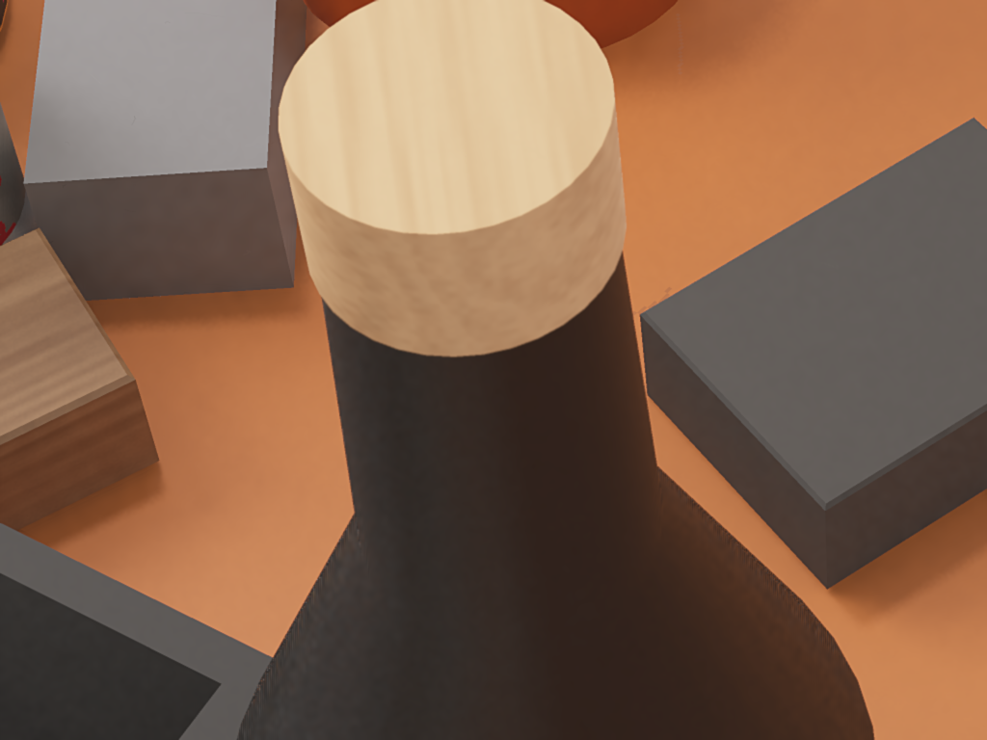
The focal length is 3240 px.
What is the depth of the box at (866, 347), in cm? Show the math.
Real span ~ 6.4 cm
Endpoints: (794, 224), (960, 505)
Span in the image = sqrt((960 - 794)**2 + (505 - 224)**2) = 326 px
Depth = focal length * real span / span in the image = 3240 * 6.4 / 326 = 63.6 cm
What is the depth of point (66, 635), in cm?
54.4
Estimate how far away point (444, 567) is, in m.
0.319
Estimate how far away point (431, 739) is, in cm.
33.6
